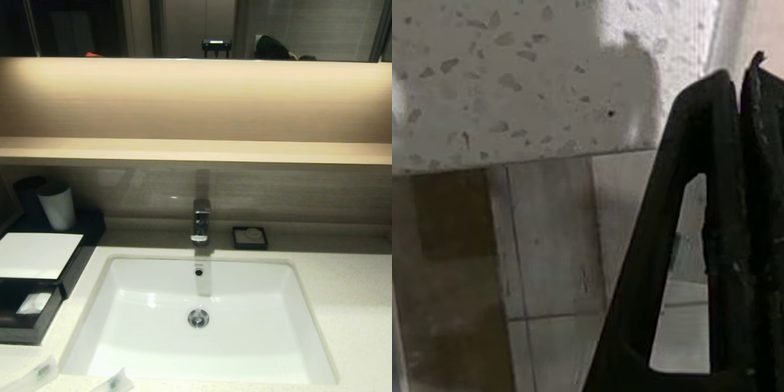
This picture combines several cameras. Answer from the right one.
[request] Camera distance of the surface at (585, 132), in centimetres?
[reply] 22.0cm
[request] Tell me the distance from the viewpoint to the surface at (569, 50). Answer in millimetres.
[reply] 216mm
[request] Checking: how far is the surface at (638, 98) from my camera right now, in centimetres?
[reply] 21.7cm
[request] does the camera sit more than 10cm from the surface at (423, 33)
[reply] Yes
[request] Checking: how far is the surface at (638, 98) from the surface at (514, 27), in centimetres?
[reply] 3.4cm
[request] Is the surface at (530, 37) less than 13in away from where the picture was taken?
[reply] Yes
